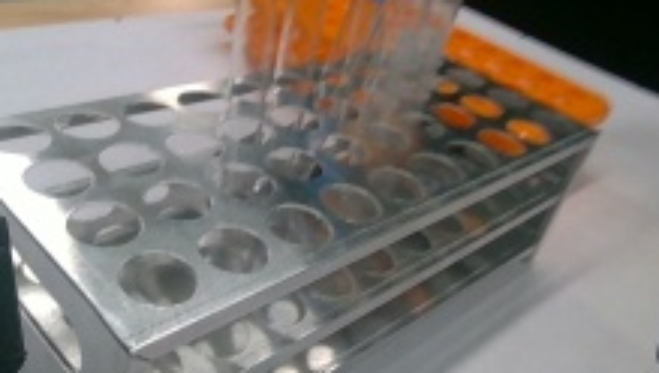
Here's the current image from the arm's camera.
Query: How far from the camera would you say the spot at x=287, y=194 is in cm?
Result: 19.4 centimeters
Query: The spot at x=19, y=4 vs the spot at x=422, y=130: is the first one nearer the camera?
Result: no
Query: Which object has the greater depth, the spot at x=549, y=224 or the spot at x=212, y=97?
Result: the spot at x=549, y=224
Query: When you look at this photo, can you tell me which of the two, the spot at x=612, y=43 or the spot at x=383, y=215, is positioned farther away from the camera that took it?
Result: the spot at x=612, y=43
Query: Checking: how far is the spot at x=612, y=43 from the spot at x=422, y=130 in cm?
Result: 111.3 centimeters
